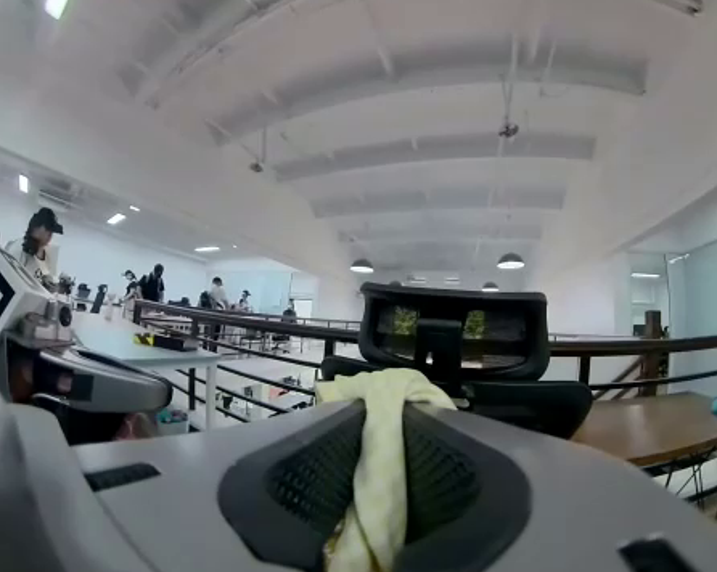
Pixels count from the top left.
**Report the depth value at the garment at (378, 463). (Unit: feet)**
0.3

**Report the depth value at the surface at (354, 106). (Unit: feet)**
9.0

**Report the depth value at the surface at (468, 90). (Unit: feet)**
7.2

